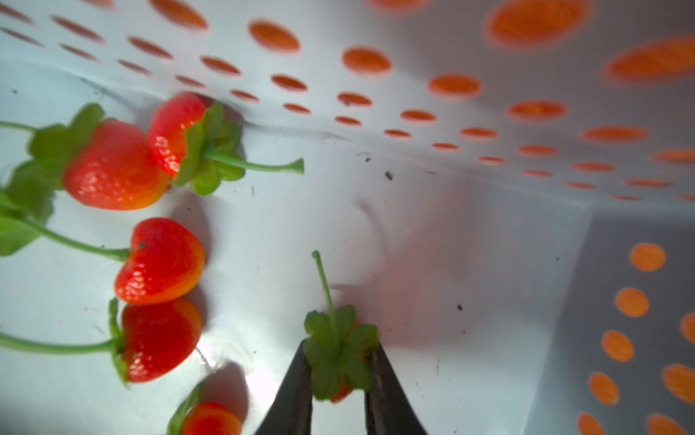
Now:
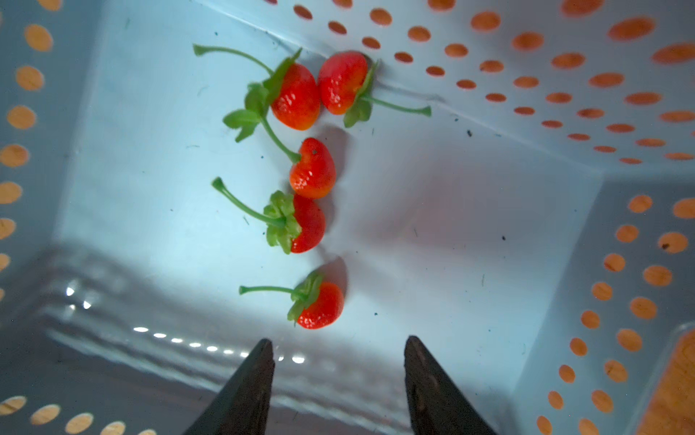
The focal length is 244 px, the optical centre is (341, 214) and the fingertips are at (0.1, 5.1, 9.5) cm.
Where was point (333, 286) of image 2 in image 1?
[215, 414]
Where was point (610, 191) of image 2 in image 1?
[603, 229]
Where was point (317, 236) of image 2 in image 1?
[186, 346]
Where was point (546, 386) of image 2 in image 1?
out of view
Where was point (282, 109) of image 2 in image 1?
[85, 192]
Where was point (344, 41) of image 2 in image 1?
[180, 81]
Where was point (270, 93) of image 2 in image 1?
[52, 177]
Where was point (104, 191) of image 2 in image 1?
out of view
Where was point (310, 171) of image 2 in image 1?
[143, 270]
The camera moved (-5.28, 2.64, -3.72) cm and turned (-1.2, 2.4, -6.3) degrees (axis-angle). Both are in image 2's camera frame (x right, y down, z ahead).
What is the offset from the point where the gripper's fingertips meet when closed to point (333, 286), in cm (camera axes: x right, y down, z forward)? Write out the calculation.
Match in image 1: (215, 414)
Lens distortion: small
Without the rotation = (215, 414) rotated by (1.2, -2.4, 6.3) degrees = (183, 395)
Shift in x = 183 − 333 = -150 px
Pixels from centre = 183 − 341 = -158 px
Depth = (focal length × move right − pixels from centre × move ahead) / shift = (244 × (-5.28) − (-158) × (-3.72)) / (-150) = (-1288.32 − 587.76) / (-150) = -1876.08 / (-150) = 12.5 cm
Right of the camera ≈ -0.4 cm
Down from the camera ≈ 3.5 cm
From the fingertips = (right, down, depth) − fingertips = (-0.4, 3.5, 12.5) − (0.1, 5.1, 9.5) = (-0.5, -1.6, 3.0) cm
Between the fingers? no
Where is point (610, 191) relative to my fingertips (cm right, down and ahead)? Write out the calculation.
Match in image 1: (603, 229)
Lens distortion: small
Without the rotation = (603, 229) rotated by (1.2, -2.4, 6.3) degrees = (579, 250)
Shift in y = 250 − 191 = 59 px
Pixels from centre = 250 − 214 = 36 px
Depth = (focal length × move down − pixels from centre × move ahead) / shift = (244 × 2.64 − 36 × (-3.72)) / 59 = (644.16 − (-133.92)) / 59 = 778.08 / 59 = 13.2 cm
Right of the camera ≈ 14.7 cm
Down from the camera ≈ -1.1 cm
From the fingertips = (right, down, depth) − fingertips = (14.7, -1.1, 13.2) − (0.1, 5.1, 9.5) = (14.6, -6.2, 3.7) cm
Between the fingers? no
